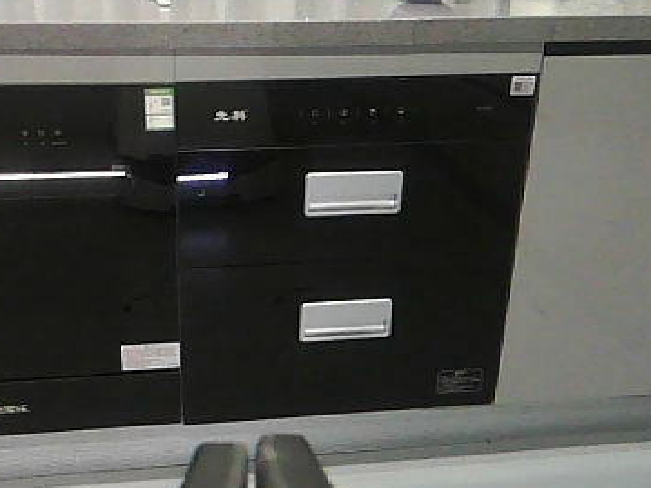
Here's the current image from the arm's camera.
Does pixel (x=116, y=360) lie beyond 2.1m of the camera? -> no
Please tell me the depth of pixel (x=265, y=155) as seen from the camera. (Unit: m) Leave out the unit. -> 1.45
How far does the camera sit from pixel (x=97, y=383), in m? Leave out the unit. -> 1.54
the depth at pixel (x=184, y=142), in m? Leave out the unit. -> 1.40
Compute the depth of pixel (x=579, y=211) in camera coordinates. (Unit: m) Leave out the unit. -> 1.62
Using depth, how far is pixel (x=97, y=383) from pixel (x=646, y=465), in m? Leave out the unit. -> 1.06
